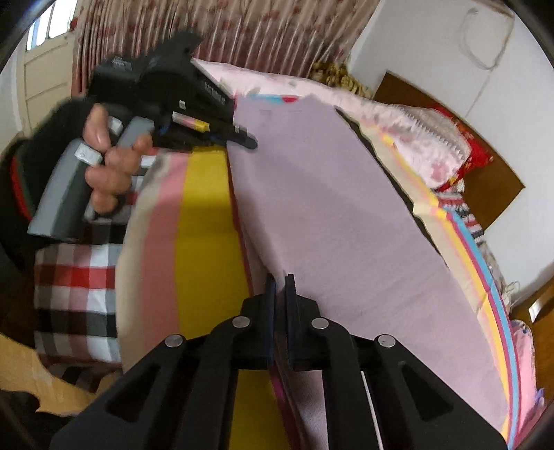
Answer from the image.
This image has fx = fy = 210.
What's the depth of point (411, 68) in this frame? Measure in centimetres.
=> Point (411, 68) sits about 111.6cm away.
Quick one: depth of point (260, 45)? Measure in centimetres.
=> Its depth is about 122.3cm.
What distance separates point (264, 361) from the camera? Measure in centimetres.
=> The depth is 6.2cm.
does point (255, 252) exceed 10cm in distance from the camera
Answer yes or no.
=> Yes
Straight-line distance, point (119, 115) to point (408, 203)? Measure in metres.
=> Somewhere around 0.347m.
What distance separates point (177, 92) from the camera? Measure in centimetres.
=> Approximately 11.3cm.
